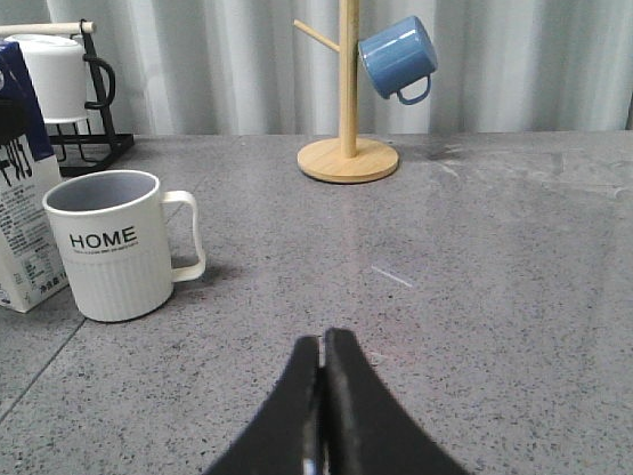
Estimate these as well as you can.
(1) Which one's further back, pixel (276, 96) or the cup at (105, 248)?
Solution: Looks like pixel (276, 96).
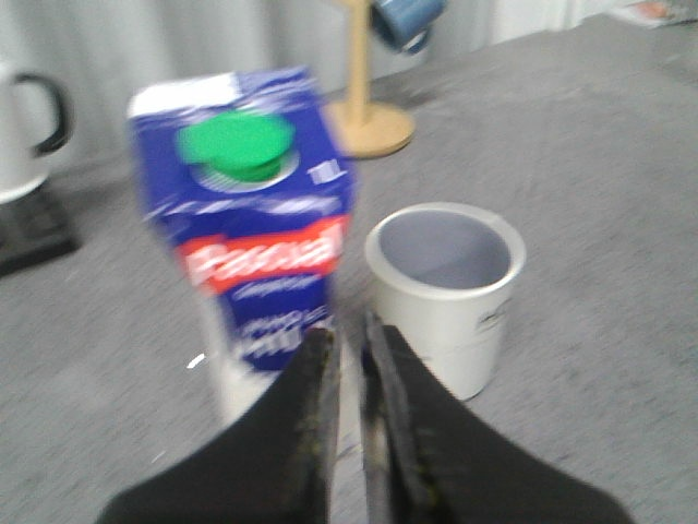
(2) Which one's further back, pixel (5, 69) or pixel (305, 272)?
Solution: Looks like pixel (5, 69).
